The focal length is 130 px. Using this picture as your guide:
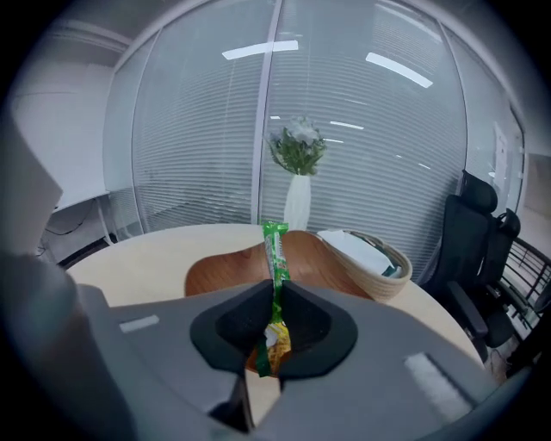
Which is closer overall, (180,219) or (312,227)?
(312,227)

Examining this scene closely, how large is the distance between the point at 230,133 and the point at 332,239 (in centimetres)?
56.8

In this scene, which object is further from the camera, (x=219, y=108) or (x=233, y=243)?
(x=219, y=108)

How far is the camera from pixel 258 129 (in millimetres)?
452

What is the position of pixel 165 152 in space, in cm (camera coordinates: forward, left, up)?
(56.8, 64.7, 38.4)

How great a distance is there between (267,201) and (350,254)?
1.339 feet

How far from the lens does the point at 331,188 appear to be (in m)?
0.480

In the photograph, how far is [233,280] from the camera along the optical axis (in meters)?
0.195

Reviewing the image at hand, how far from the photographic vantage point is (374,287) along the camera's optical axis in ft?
0.500

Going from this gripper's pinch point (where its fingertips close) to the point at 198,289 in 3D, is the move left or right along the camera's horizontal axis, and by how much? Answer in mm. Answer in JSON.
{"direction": "left", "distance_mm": 90}

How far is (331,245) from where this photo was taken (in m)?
0.231

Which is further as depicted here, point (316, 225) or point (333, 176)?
point (316, 225)

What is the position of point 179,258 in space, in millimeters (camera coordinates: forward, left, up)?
(275, 247, -102)

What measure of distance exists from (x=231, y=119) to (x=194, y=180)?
0.348m

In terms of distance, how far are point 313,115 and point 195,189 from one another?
63.9 cm

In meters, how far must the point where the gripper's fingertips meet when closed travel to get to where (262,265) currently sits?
0.143

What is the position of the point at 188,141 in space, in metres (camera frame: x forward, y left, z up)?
(0.528, 0.454, 0.389)

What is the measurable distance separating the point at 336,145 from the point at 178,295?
624 mm

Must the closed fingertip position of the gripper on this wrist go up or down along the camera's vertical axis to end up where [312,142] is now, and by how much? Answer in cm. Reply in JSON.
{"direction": "up", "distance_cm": 22.7}

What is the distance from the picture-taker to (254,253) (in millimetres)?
250

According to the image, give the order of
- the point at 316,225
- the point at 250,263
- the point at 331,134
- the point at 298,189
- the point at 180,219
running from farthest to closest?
1. the point at 180,219
2. the point at 316,225
3. the point at 331,134
4. the point at 298,189
5. the point at 250,263

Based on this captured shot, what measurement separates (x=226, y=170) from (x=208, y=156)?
12.3 centimetres

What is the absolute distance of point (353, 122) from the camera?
0.382 m

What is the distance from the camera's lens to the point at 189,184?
60.1cm

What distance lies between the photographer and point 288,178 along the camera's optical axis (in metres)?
0.503

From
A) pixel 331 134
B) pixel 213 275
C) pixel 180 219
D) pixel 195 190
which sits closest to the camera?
pixel 213 275

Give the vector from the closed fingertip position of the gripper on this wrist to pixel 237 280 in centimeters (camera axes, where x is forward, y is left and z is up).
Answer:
(9.3, 6.0, -5.0)
